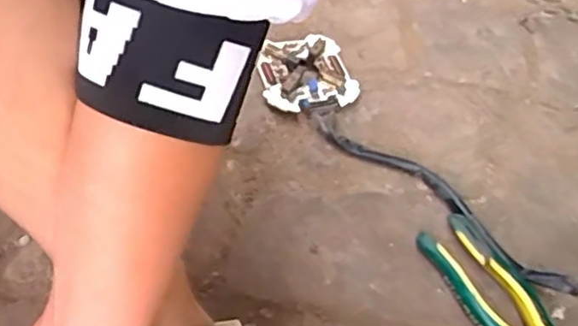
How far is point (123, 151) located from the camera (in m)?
0.233

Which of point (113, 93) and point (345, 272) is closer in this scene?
point (113, 93)

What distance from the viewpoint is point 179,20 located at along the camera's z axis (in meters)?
0.221

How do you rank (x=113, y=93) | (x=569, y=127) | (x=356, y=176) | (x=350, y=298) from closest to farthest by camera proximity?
(x=113, y=93), (x=350, y=298), (x=356, y=176), (x=569, y=127)

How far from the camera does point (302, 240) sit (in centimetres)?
51.3

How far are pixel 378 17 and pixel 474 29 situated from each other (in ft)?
0.316

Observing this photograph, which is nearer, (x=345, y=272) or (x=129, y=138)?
(x=129, y=138)

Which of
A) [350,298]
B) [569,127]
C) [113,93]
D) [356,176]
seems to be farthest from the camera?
[569,127]

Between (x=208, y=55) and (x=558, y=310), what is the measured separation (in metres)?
0.408

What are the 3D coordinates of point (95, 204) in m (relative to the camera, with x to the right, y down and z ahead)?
(-0.076, 0.016, 0.242)

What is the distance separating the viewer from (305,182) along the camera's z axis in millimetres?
548

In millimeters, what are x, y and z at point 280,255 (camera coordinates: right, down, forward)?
(-8, 72, 503)

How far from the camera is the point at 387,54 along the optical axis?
63.9 cm

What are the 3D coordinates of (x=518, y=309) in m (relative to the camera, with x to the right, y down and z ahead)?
(0.170, 0.110, 0.511)

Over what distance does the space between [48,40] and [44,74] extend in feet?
0.043

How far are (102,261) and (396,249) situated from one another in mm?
324

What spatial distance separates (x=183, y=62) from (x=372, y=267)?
32.8 cm

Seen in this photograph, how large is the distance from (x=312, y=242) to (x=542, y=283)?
0.174 m

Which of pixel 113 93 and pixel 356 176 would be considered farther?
pixel 356 176

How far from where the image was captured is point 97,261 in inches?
9.71

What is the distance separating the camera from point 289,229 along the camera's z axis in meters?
0.517

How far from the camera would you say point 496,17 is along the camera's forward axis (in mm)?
687

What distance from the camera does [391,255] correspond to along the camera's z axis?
20.62 inches
